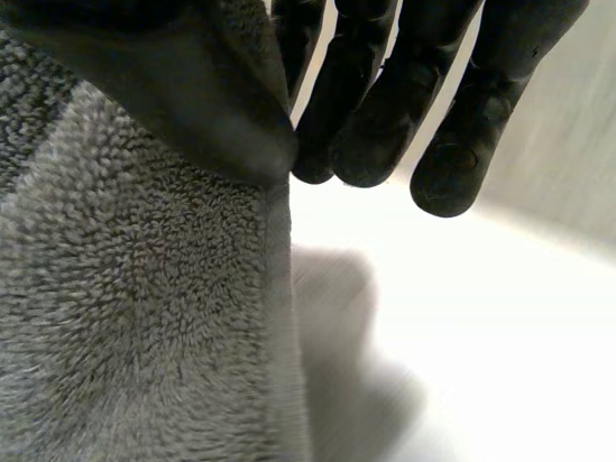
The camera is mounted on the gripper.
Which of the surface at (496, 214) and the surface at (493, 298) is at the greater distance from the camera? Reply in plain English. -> The farther one is the surface at (496, 214).
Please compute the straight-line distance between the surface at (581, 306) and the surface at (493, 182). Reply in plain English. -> That's roughly 194 millimetres.
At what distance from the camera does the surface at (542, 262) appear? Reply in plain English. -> Approximately 589 millimetres.
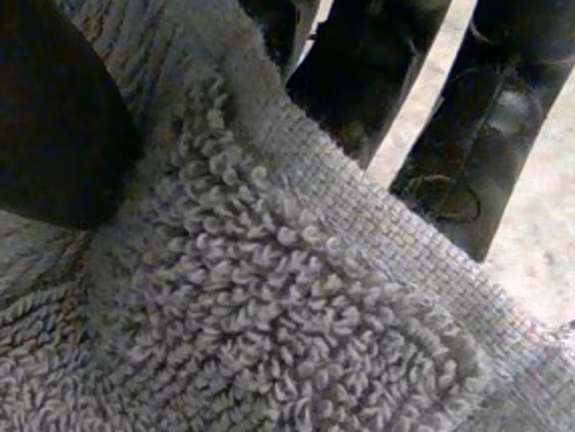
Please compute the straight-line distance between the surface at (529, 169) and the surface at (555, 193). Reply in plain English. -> That's roughly 20 millimetres.
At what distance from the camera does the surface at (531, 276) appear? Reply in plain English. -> Approximately 484 millimetres.
